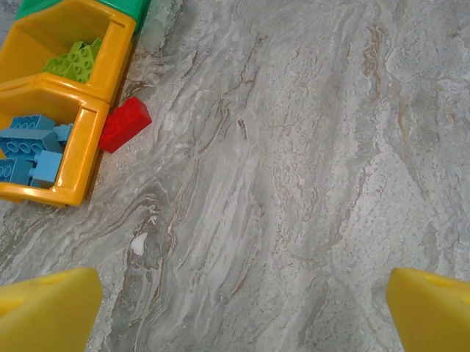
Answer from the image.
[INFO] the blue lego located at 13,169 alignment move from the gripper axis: Left 256 millimetres, down 58 millimetres
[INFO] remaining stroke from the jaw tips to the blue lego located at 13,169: 220 millimetres
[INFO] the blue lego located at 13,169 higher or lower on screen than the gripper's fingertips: Higher
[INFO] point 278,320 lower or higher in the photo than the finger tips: Lower
